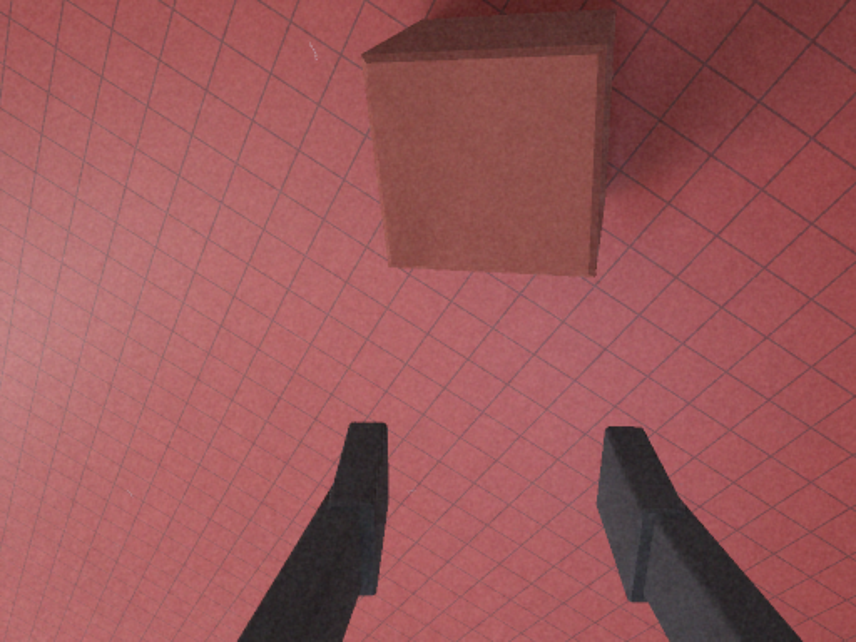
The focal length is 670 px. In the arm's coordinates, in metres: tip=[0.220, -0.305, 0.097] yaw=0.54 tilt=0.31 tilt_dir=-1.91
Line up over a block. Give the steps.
Block: pixel (494, 141)
Where the gripper would land: (536, 304)
Offset right in the picture: about -0.006 m
Offset up in the picture: about 0.057 m
Picture right, in the arm's axes = (cos(yaw), sin(yaw)) = (cos(0.54), sin(0.54)) = (0.858, 0.514)
Picture up, in the arm's axes = (-sin(yaw), cos(yaw)) = (-0.514, 0.858)
Move = offset right * picture right + offset up * picture up = -0.006 * (0.858, 0.514) + 0.057 * (-0.514, 0.858) = (-0.034, 0.046) m
Target = tip + move = (0.220, -0.305) + (-0.034, 0.046) = (0.186, -0.259) m
Distance to move = sqrt((-0.034)^2 + 0.046^2) = 0.057 m
Lined up already (within 0.02 m)? 0.057 >= 0.02, so no
